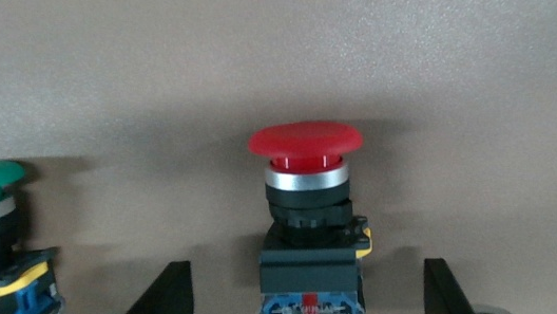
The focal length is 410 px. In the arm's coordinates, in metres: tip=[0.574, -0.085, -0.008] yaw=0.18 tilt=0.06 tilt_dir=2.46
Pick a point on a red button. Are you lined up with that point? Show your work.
Red button: pixel (301, 147)
Spot straight below the gripper: (307, 268)
Error right in the image ~ 0.001 m
Error up in the image ~ 0.052 m
Image right, in the arm's axes = (cos(yaw), sin(yaw)) = (cos(0.18), sin(0.18)) = (0.984, 0.179)
Image up, in the arm's axes = (-sin(yaw), cos(yaw)) = (-0.179, 0.984)
Move = error right * image right + error up * image up = 0.001 * (0.984, 0.179) + 0.052 * (-0.179, 0.984) = (-0.008, 0.051) m
New position = tip + move = (0.574, -0.085) + (-0.008, 0.051) = (0.566, -0.034) m
Distance to move = sqrt((-0.008)**2 + 0.051**2) = 0.052 m
Lined up (within 0.02 m)? 0.052 >= 0.02, so no
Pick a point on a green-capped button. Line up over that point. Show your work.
Green-capped button: pixel (10, 171)
Spot straight below the gripper: (307, 268)
Error right in the image ~ -0.112 m
Error up in the image ~ 0.042 m
Image right, in the arm's axes = (cos(yaw), sin(yaw)) = (cos(0.18), sin(0.18)) = (0.984, 0.179)
Image up, in the arm's axes = (-sin(yaw), cos(yaw)) = (-0.179, 0.984)
Move = error right * image right + error up * image up = -0.112 * (0.984, 0.179) + 0.042 * (-0.179, 0.984) = (-0.118, 0.021) m
New position = tip + move = (0.574, -0.085) + (-0.118, 0.021) = (0.456, -0.064) m
Distance to move = sqrt((-0.118)**2 + 0.021**2) = 0.120 m
Already lined up (within 0.02 m)? 0.120 >= 0.02, so no
